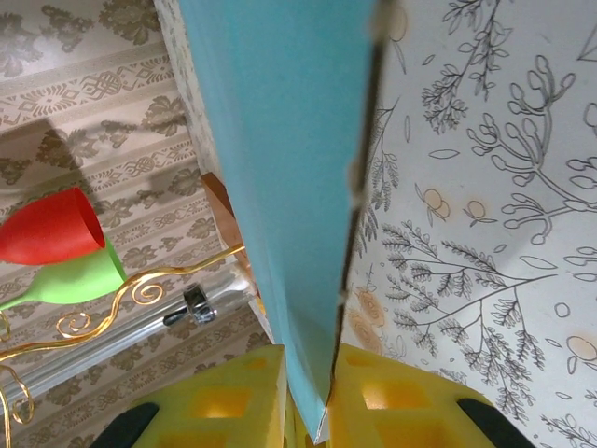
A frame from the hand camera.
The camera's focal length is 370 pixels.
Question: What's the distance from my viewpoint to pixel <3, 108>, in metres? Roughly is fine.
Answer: 0.40 m.

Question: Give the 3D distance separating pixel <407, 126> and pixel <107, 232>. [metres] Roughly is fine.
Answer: 0.60 m.

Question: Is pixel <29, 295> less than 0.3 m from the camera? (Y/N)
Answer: N.

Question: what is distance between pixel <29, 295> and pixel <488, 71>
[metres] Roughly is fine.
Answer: 0.56 m.

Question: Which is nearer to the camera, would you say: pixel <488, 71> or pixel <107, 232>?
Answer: Pixel <488, 71>.

